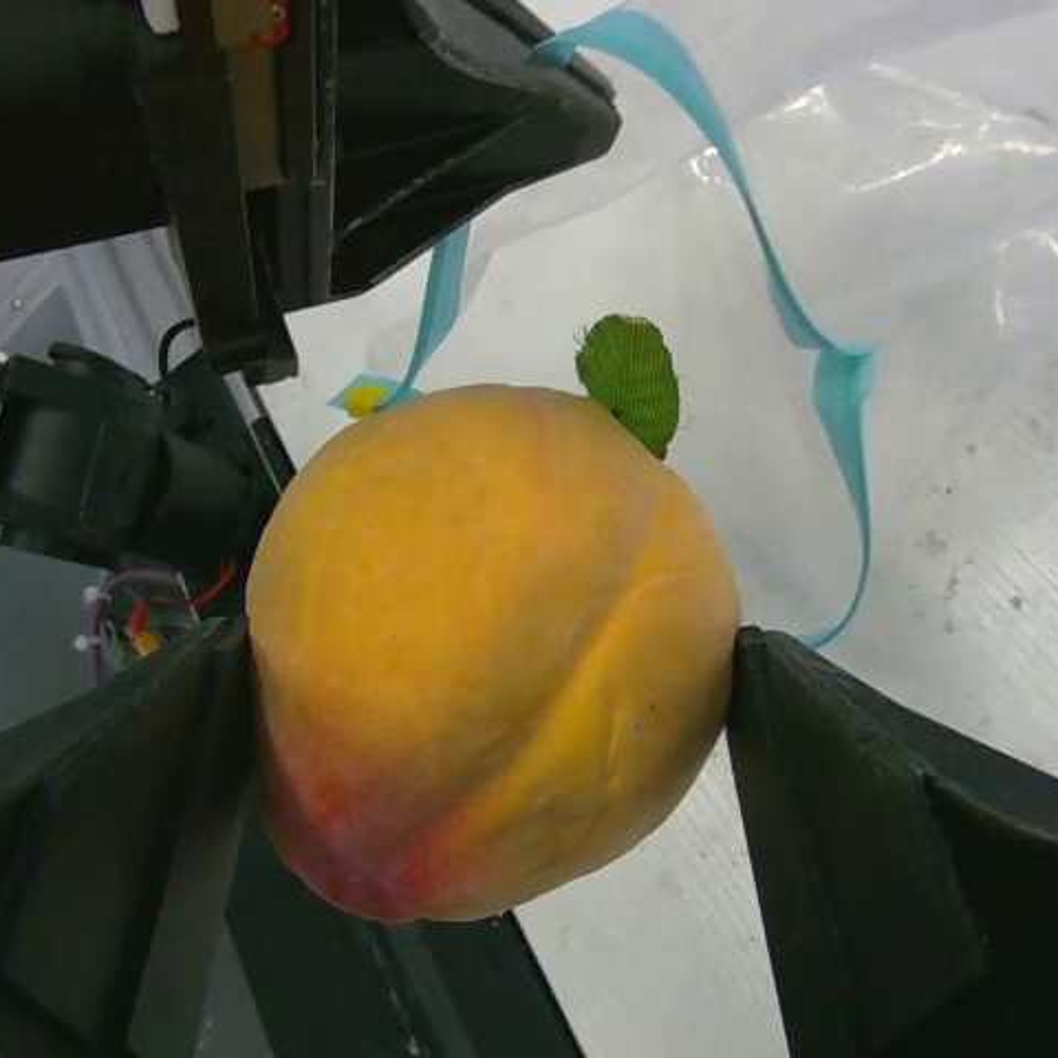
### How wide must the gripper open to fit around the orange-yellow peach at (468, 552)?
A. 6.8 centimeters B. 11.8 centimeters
A. 6.8 centimeters

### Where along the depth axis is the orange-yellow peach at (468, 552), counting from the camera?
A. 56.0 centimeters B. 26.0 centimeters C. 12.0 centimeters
C. 12.0 centimeters

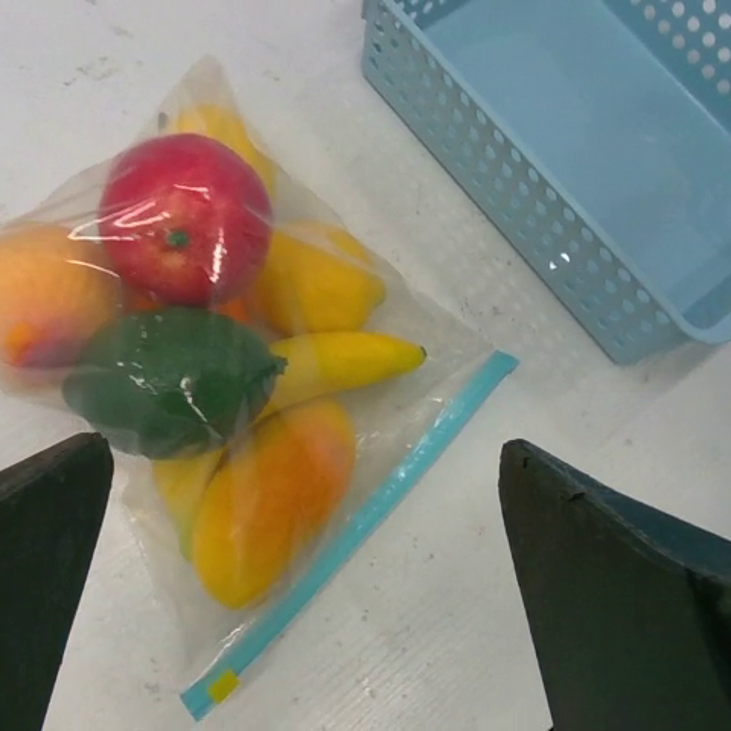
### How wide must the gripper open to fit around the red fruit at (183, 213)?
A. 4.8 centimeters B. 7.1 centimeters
B. 7.1 centimeters

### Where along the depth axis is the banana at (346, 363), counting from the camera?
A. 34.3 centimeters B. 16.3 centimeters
A. 34.3 centimeters

